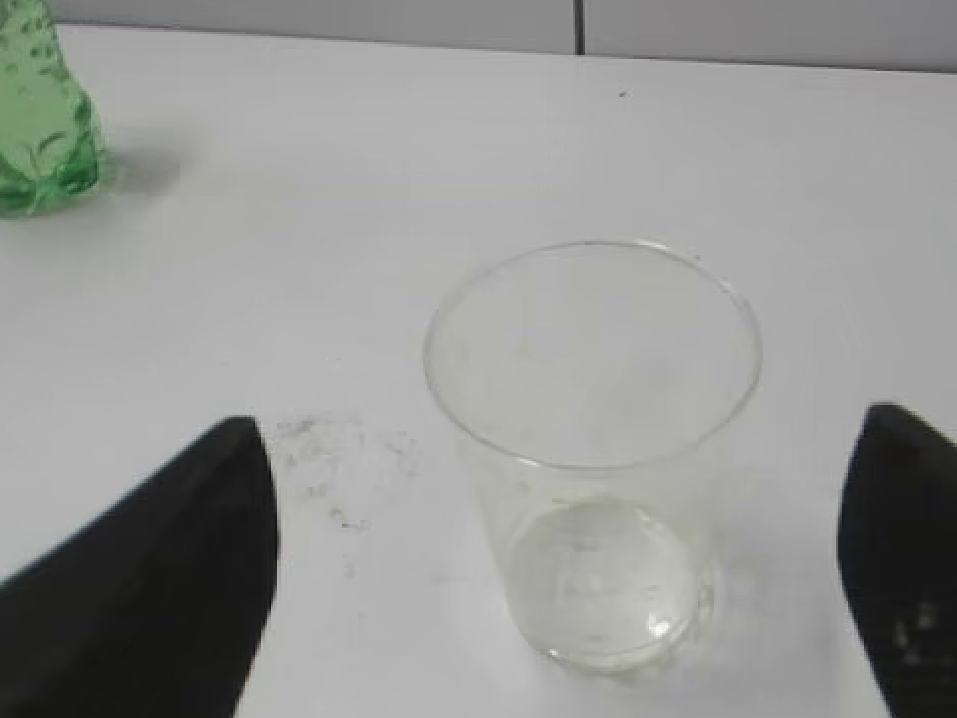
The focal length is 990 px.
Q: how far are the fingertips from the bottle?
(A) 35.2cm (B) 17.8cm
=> A
